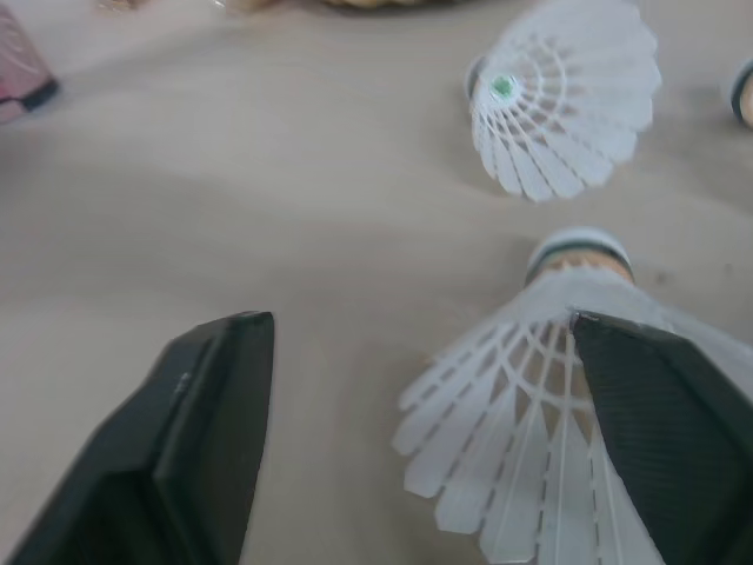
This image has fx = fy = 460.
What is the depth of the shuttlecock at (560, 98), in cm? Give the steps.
Real span: about 6.7 cm
Endpoints: (472, 110), (657, 87)
Span in pixels = sqrt((657 - 472)^2 + (110 - 87)^2) = 186 px
Depth = focal length * real span / span in pixels = 460 * 6.7 / 186 = 16.6 cm
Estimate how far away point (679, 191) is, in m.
0.158
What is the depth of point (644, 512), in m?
0.074
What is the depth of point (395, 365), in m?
0.126
